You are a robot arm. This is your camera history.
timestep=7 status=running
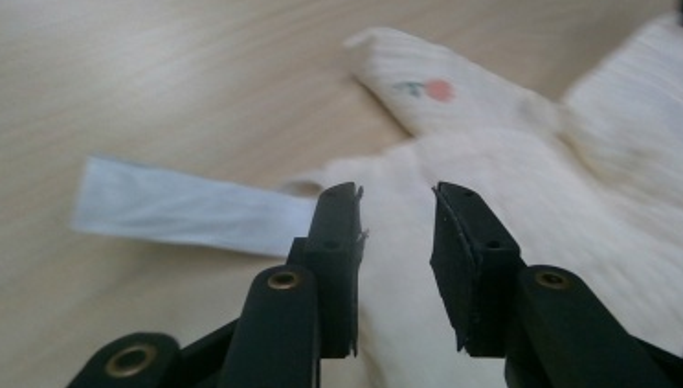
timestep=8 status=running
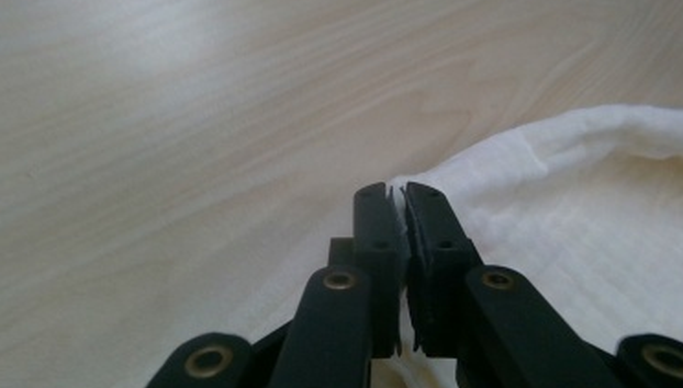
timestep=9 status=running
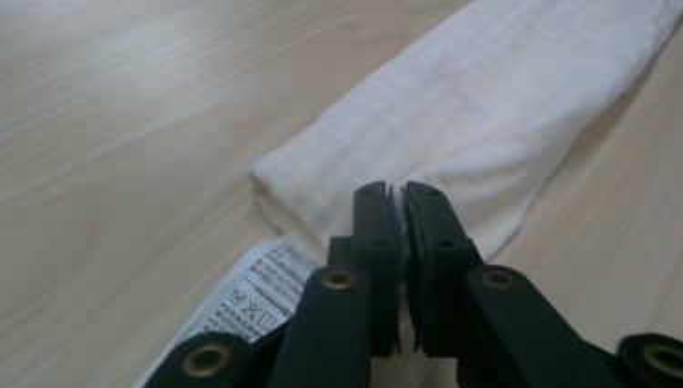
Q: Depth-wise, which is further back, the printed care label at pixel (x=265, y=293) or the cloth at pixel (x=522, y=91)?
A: cloth
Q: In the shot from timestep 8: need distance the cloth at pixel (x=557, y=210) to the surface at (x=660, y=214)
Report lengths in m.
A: 0.048
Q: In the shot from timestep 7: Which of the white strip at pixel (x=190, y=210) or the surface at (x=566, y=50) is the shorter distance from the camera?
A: white strip at pixel (x=190, y=210)
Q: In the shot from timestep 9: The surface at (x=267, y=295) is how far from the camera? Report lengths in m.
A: 0.090
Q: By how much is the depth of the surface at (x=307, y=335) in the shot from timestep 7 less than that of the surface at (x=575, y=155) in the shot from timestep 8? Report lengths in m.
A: 0.103
